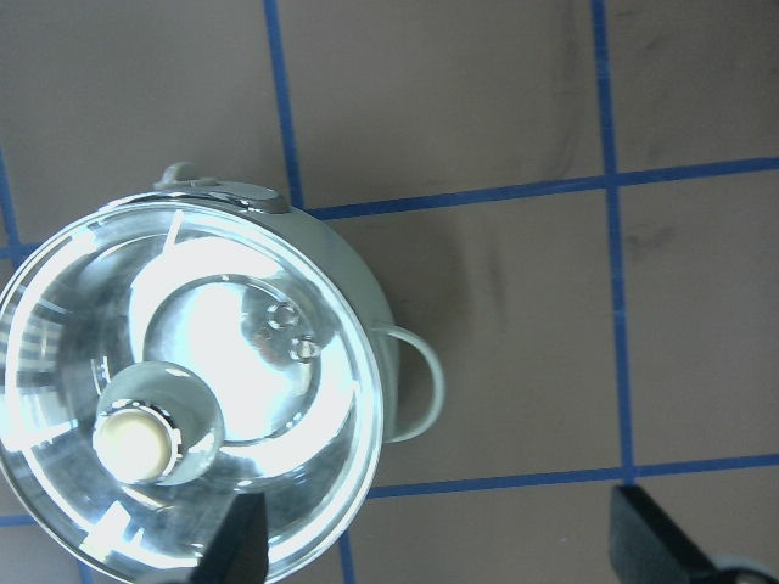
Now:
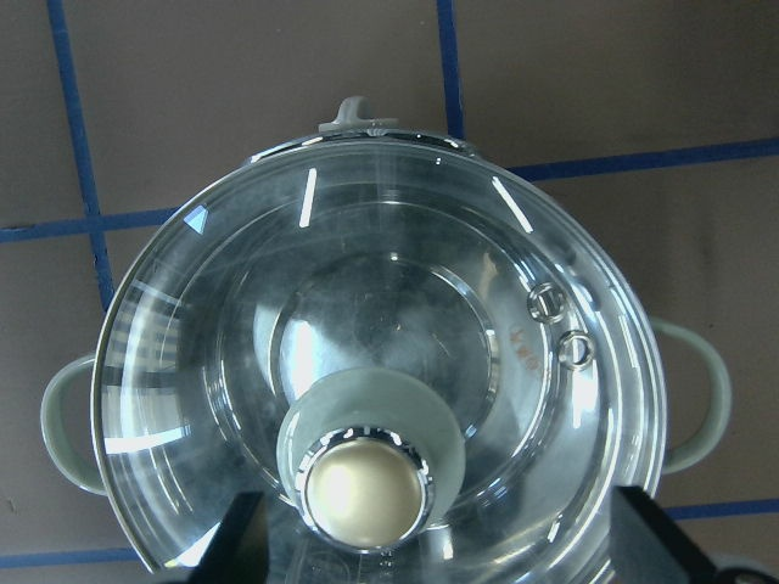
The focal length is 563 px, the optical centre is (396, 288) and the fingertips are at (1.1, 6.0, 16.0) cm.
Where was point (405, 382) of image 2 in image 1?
[190, 372]
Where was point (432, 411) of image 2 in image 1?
[206, 393]
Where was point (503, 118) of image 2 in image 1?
[330, 168]
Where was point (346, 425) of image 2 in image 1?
[134, 397]
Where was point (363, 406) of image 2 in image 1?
[150, 387]
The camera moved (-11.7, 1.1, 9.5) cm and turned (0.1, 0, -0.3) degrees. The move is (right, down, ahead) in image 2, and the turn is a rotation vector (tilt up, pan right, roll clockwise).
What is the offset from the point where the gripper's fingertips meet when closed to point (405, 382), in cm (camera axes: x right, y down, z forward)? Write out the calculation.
Same point in image 1: (190, 372)
Lens distortion: small
Corrected for the turn = (190, 372) rotated by (-0.1, 0, 0.3) degrees = (190, 372)
Disparity in x = 190 - 405 = -215 px
Pixels from centre = 190 - 396 = -206 px
Depth = (focal length × move right - pixels from centre × move ahead) / disparity = (563 × (-11.7) - (-206) × 9.5) / (-215) = (-6587.1 - (-1957)) / (-215) = -4630.1 / (-215) = 21.5 cm
Right of the camera = (x - centre x) × depth / focal length = (405 - 396) × 21.5 / 563 = 0.3 cm
Down from the camera = (y - centre y) × depth / focal length = (382 - 288) × 21.5 / 563 = 3.6 cm
From the fingertips = (right, down, depth) - fingertips = (0.3, 3.6, 21.5) - (1.1, 6.0, 16.0) = (-0.8, -2.4, 5.5) cm
Between the fingers? no
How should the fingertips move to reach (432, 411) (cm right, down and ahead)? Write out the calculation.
Same point in image 1: (206, 393)
Lens distortion: small
Corrected for the turn = (206, 393) rotated by (-0.1, 0, 0.3) degrees = (205, 393)
Disparity in x = 205 - 432 = -227 px
Pixels from centre = 205 - 396 = -191 px
Depth = (focal length × move right - pixels from centre × move ahead) / disparity = (563 × (-11.7) - (-191) × 9.5) / (-227) = (-6587.1 - (-1814.5)) / (-227) = -4772.6 / (-227) = 21.0 cm
Right of the camera = (x - centre x) × depth / focal length = (432 - 396) × 21.0 / 563 = 1.3 cm
Down from the camera = (y - centre y) × depth / focal length = (411 - 288) × 21.0 / 563 = 4.6 cm
From the fingertips = (right, down, depth) - fingertips = (1.3, 4.6, 21.0) - (1.1, 6.0, 16.0) = (0.2, -1.4, 5.0) cm
Between the fingers? no
